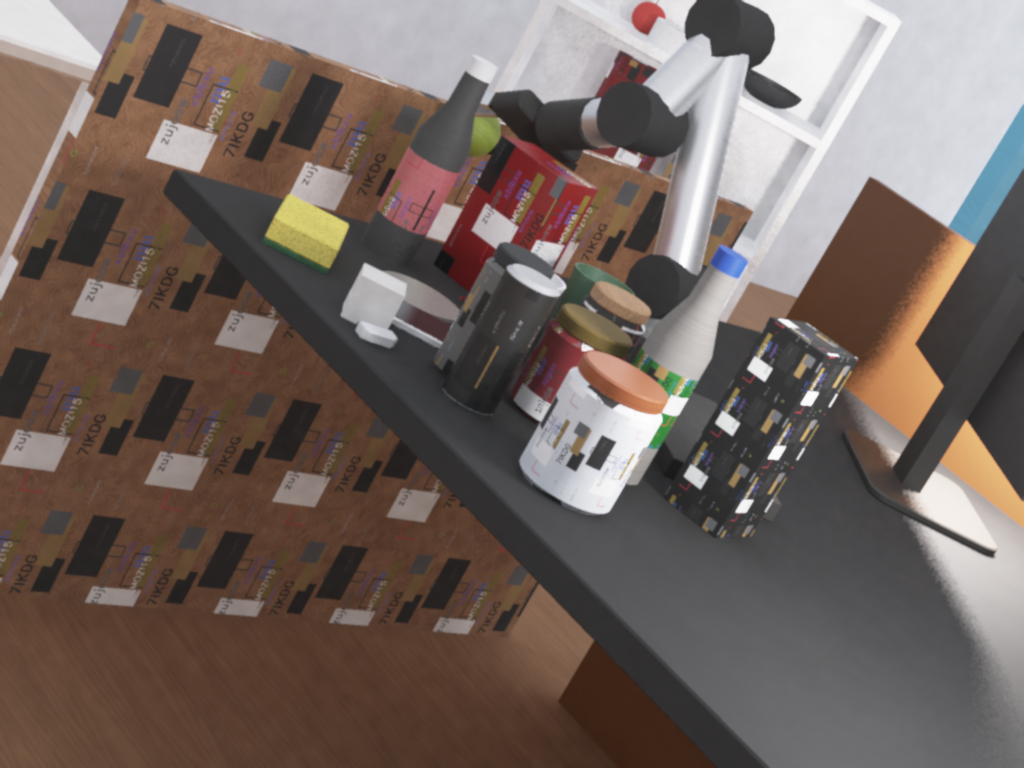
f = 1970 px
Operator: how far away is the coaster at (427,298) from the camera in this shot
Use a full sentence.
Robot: Looking through the camera, the coaster at (427,298) is about 2.02 metres away.
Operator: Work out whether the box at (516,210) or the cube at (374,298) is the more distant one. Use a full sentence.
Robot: Of the two, the box at (516,210) and the cube at (374,298), the farther is the box.
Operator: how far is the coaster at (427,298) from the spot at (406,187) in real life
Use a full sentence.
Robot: The distance from the spot at (406,187) to the coaster at (427,298) is 0.13 metres.
